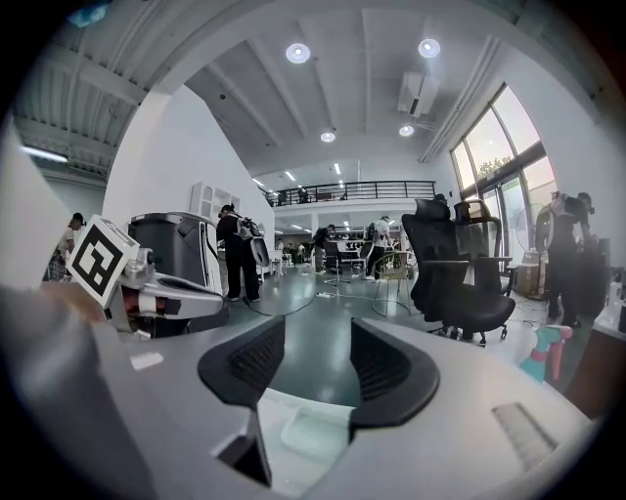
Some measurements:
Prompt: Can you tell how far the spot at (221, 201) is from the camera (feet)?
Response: 8.0 feet

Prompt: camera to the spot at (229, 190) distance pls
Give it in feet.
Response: 9.0 feet

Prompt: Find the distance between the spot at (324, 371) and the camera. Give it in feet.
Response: 2.5 feet

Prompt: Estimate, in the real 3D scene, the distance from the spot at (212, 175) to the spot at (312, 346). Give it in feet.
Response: 10.5 feet

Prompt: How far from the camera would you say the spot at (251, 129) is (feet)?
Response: 15.6 feet

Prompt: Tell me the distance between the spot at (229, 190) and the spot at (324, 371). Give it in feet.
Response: 11.2 feet

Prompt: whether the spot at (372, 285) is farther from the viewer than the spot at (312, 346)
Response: yes

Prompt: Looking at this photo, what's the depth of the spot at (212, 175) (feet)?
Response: 7.6 feet

